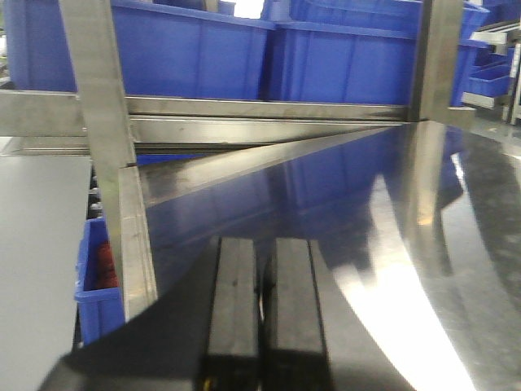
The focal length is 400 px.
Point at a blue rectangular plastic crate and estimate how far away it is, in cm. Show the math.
Location: (322, 63)
Edge pixels: (340, 102), (344, 26)
Apparent span = √((344 − 340)² + (102 − 26)²) = 76 px
Real span ≈ 14.2 cm
Distance = focal length × real span ÷ apparent span = 400 × 14.2 ÷ 76 = 74.7 cm
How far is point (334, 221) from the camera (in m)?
0.426
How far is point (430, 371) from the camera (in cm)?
24.3
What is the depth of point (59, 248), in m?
1.785
